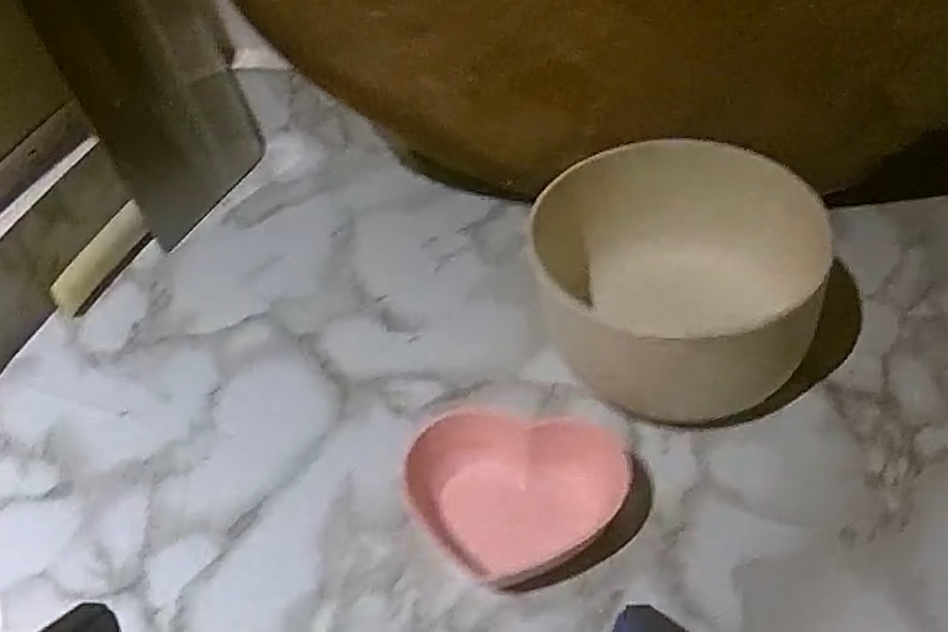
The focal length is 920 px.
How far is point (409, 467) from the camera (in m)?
0.310
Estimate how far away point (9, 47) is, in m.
0.396
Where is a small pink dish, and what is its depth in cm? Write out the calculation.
Pixel: (509, 496)
Endpoints: (405, 488), (617, 512)
Size in pixels = √((617 − 405)² + (512 − 488)²) = 213 px
Physical size ≈ 7.2 cm
Depth = focal length × physical size / size in pixels = 920 × 7.2 / 213 = 31.1 cm
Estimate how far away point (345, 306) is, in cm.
40.2
